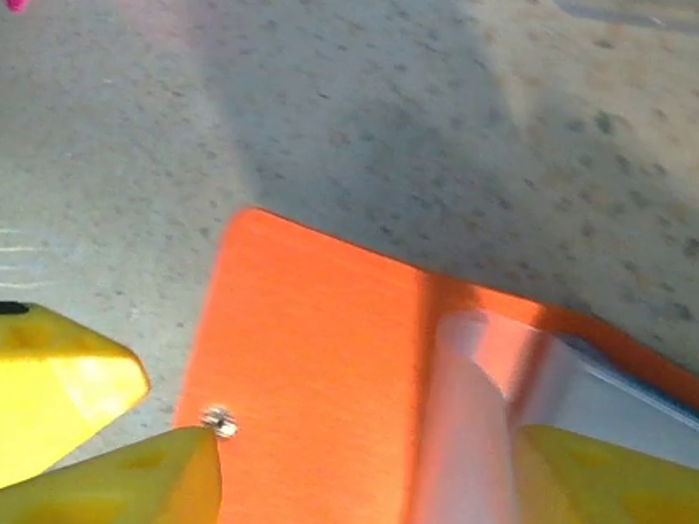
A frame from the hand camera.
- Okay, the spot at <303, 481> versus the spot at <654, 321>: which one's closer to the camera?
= spot at <654, 321>
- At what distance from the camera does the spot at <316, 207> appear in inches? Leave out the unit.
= 7.4
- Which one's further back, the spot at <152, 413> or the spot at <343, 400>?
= spot at <152, 413>
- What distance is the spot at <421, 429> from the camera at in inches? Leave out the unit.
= 5.5
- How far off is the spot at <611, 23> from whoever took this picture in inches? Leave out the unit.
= 4.8
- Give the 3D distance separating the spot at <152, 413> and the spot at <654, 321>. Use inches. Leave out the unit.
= 8.4
